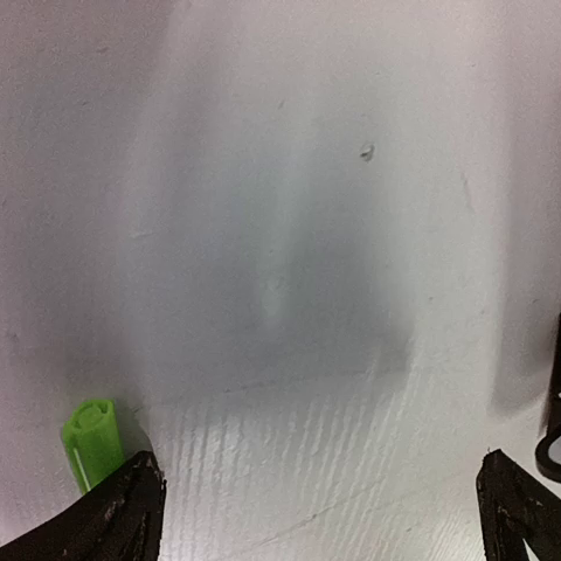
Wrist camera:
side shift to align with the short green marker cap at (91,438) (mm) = left 57
